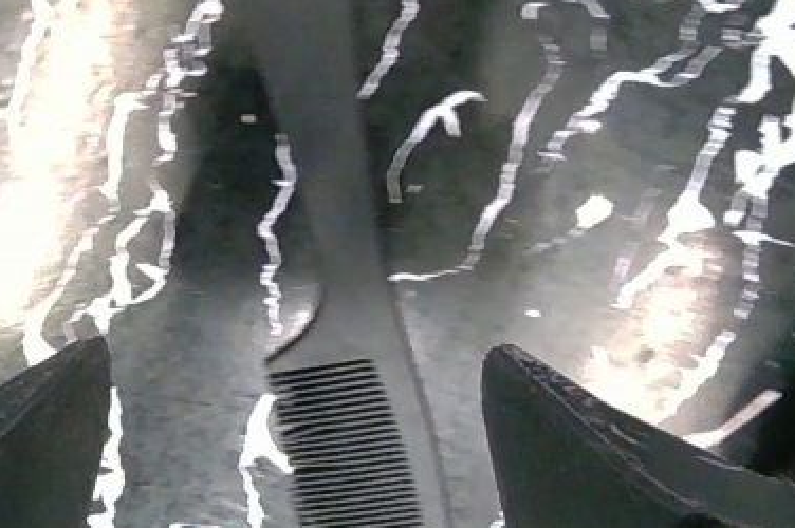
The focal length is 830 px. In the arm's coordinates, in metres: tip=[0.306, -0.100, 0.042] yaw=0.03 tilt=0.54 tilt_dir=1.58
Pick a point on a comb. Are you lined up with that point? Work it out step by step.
Comb: pixel (352, 412)
Spot straight below the gripper: (295, 295)
Offset right in the image: about 0.013 m
Offset up in the image: about -0.029 m
Image right, in the arm's axes = (cos(yaw), sin(yaw)) = (cos(0.03), sin(0.03)) = (1.000, 0.030)
Image up, in the arm's axes = (-sin(yaw), cos(yaw)) = (-0.030, 1.000)
Move = offset right * image right + offset up * image up = 0.013 * (1.000, 0.030) + (-0.029) * (-0.030, 1.000) = (0.014, -0.029) m
Target = tip + move = (0.306, -0.100) + (0.014, -0.029) = (0.320, -0.129) m
Length of the move = sqrt(0.014^2 + (-0.029)^2) = 0.032 m
Lined up (within 0.02 m)? 0.032 >= 0.02, so no
